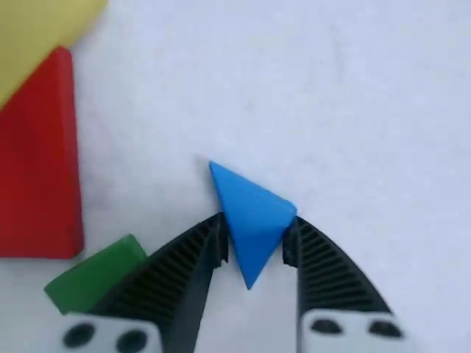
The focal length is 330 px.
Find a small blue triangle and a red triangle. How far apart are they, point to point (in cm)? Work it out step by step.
Small blue triangle: at (259, 216), depth ≈ 11.1 cm
Red triangle: at (40, 187), depth ≈ 10.8 cm
Gap in the image plane ≈ 7.2 cm
Depth gap = 11.1 - 10.8 = 0.3 cm
Distance = √(gap in the image plane² + depth gap²) = √(7.2² + 0.3²) = 7.2 cm
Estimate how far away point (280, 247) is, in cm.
11.9
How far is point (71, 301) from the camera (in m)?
0.113
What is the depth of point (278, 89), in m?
0.106
